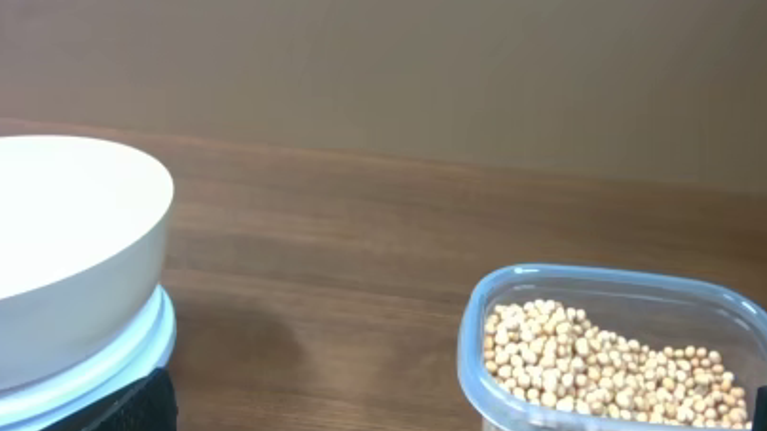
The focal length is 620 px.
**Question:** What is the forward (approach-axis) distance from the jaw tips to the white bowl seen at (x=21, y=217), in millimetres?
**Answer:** 241 millimetres.

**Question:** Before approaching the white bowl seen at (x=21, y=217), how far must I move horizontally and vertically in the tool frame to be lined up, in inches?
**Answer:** Left 10.4 inches, down 3.7 inches.

